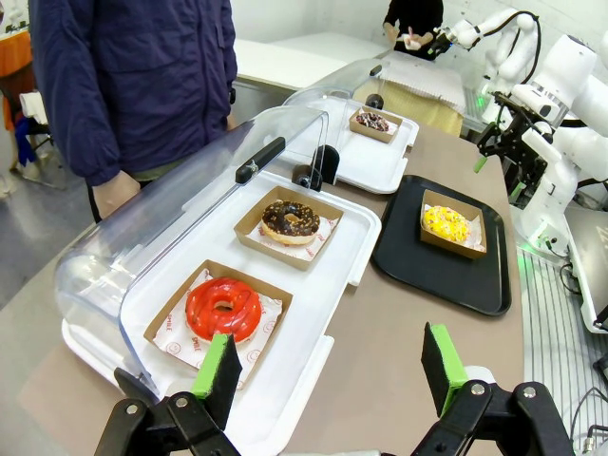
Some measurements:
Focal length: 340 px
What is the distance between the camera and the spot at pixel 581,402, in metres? 0.528
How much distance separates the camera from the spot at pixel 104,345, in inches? 12.0
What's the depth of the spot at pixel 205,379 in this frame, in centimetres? 10.9
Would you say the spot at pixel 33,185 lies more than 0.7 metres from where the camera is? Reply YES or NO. YES
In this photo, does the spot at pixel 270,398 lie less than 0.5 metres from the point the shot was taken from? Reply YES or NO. YES
